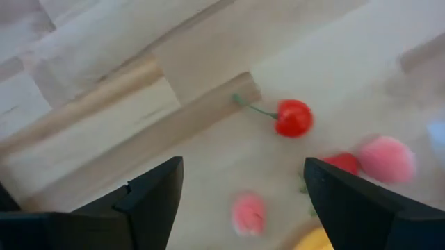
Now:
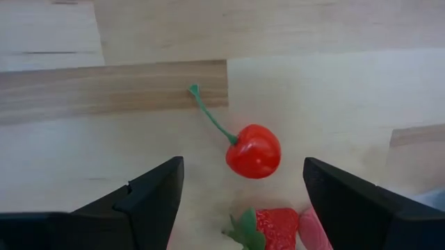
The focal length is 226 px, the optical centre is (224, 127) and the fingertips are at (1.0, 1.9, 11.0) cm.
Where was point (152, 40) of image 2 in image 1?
[202, 80]
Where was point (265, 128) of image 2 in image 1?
[293, 100]
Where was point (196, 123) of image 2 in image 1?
[246, 118]
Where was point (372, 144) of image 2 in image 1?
[387, 78]
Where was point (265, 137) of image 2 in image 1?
[295, 104]
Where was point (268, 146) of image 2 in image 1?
[300, 110]
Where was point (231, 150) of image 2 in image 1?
[277, 123]
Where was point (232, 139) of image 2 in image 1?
[275, 116]
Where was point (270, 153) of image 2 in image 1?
[303, 114]
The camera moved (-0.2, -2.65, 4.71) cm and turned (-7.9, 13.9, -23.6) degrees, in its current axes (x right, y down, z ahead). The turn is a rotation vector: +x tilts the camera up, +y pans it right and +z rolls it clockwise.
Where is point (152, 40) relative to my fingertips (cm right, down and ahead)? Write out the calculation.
Match in image 1: (202, 80)
Lens distortion: small
Without the rotation = (202, 80) rotated by (7.9, -13.9, 23.6) degrees = (173, 27)
Shift in x = 173 - 152 = 21 px
Pixels from centre = 173 - 224 = -51 px
Depth = (focal length · move right - pixels from centre · move ahead) / shift = (226 · (-0.2) - (-51) · 4.71) / 21 = (-45.2 - (-240.21)) / 21 = 195.01 / 21 = 9.3 cm
Right of the camera = (x - centre x) · depth / focal length = (152 - 224) · 9.3 / 226 = -3.0 cm
Down from the camera = (y - centre y) · depth / focal length = (40 - 127) · 9.3 / 226 = -3.6 cm
Offset = (right, down, depth) - fingertips = (-3.0, -3.6, 9.3) - (1.0, 1.9, 11.0) = (-4.0, -5.5, -1.7) cm
If I closed now, would that point be between the fingertips? no
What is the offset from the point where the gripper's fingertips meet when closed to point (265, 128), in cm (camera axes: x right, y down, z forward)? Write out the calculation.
Match in image 1: (293, 100)
Lens distortion: small
Without the rotation = (293, 100) rotated by (7.9, -13.9, 23.6) degrees = (249, 89)
Shift in y = 89 - 128 = -39 px
Pixels from centre = 89 - 127 = -38 px
Depth = (focal length · move down - pixels from centre · move ahead) / shift = (226 · (-2.65) - (-38) · 4.71) / (-39) = (-598.9 - (-178.98)) / (-39) = -419.92 / (-39) = 10.8 cm
Right of the camera = (x - centre x) · depth / focal length = (265 - 224) · 10.8 / 226 = 2.0 cm
Down from the camera = (y - centre y) · depth / focal length = (128 - 127) · 10.8 / 226 = 0.0 cm
Offset = (right, down, depth) - fingertips = (2.0, 0.0, 10.8) - (1.0, 1.9, 11.0) = (1.0, -1.9, -0.2) cm
If I closed now, would that point be between the fingertips? maybe
